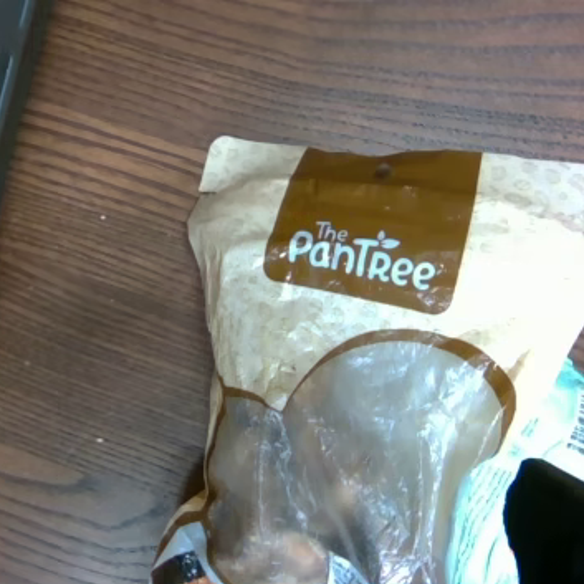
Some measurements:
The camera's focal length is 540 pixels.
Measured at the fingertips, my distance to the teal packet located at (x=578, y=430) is 0.19 m.
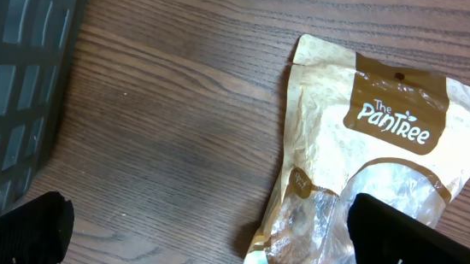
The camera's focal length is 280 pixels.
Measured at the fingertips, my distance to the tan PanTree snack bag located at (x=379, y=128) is 0.16 m.
